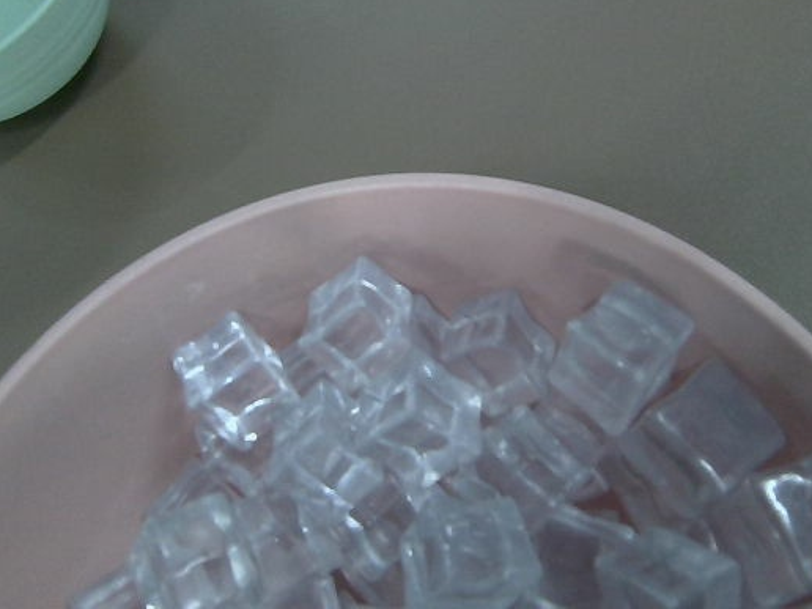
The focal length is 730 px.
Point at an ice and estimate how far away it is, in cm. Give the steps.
Pixel: (617, 356)
Endpoints: (575, 406), (658, 299)
Span in the image = √((658 − 575)² + (406 − 299)²) = 135 px
Real span ≈ 3.0 cm
Distance = focal length × real span ÷ span in the image = 730 × 3.0 ÷ 135 = 16.2 cm
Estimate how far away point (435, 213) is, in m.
0.168
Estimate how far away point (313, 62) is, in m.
0.318
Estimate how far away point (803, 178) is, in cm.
25.4
